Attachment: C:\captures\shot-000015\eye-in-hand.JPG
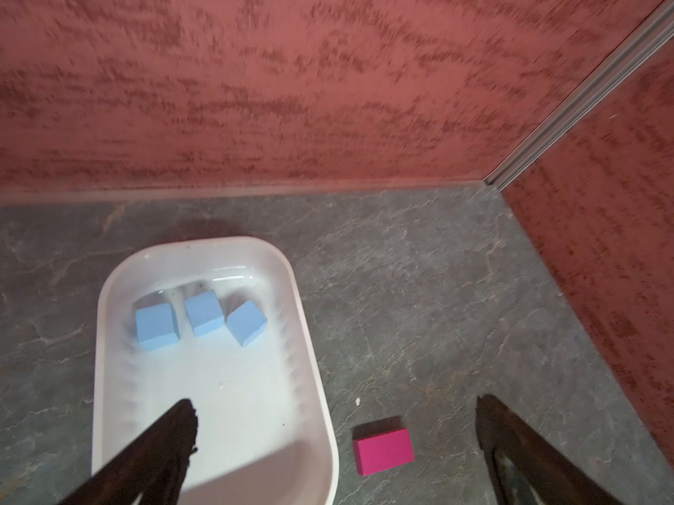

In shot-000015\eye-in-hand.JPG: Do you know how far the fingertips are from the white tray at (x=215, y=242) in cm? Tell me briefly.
Distance is 23.4 centimeters.
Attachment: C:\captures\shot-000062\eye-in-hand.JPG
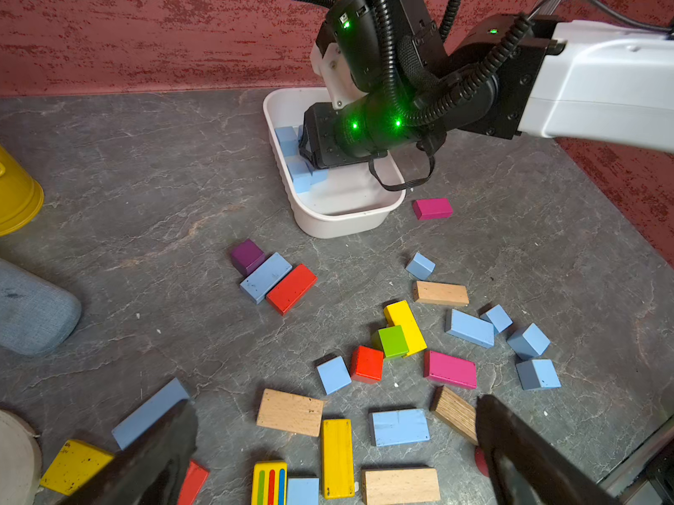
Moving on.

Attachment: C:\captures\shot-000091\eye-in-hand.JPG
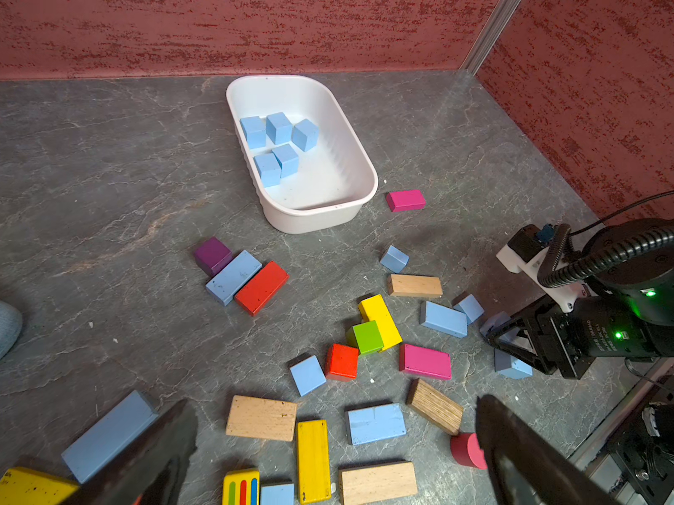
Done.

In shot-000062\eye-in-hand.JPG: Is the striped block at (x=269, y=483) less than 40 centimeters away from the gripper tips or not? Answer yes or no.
Yes
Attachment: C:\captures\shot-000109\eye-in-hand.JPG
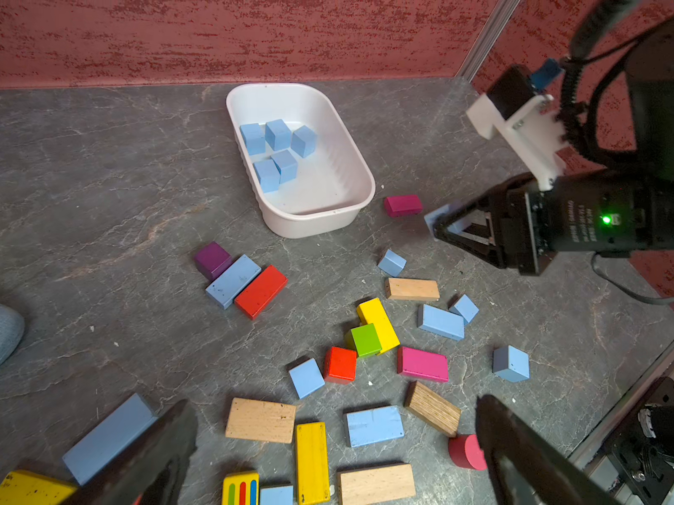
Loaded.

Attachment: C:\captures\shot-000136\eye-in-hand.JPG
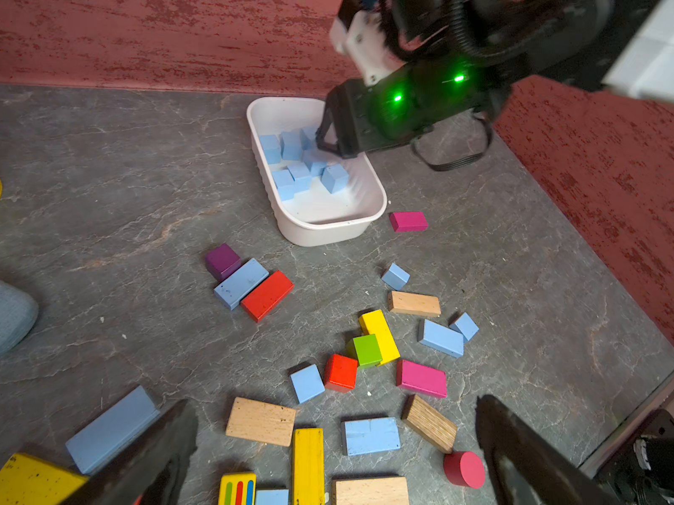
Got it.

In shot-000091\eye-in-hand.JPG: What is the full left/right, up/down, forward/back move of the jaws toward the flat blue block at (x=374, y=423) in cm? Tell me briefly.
Travel 4.0 centimeters right, 19.4 centimeters down and 12.4 centimeters forward.
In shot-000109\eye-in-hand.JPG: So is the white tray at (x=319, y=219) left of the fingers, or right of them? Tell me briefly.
That's left.
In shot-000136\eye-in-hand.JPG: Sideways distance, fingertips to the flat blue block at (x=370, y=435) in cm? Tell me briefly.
3.6 centimeters right, more or less.
